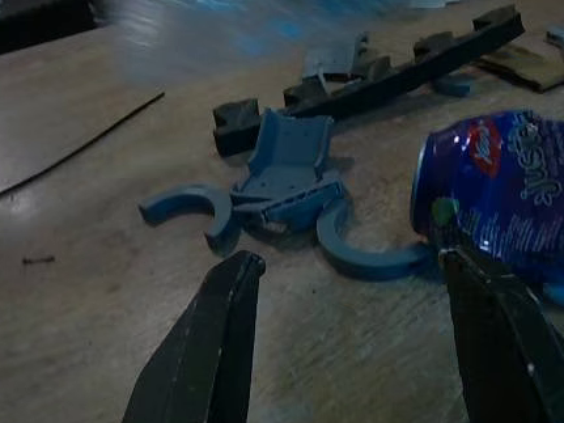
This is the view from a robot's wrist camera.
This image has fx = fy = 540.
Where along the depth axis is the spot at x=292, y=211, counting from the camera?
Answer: Approximately 0.291 metres.
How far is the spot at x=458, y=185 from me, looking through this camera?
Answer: Approximately 0.221 metres.
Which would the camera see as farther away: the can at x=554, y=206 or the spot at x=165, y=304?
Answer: The spot at x=165, y=304.
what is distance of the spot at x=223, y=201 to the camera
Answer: Approximately 0.318 metres.
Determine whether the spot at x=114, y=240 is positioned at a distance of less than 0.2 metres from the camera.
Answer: No.
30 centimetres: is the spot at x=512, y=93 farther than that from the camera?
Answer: Yes.
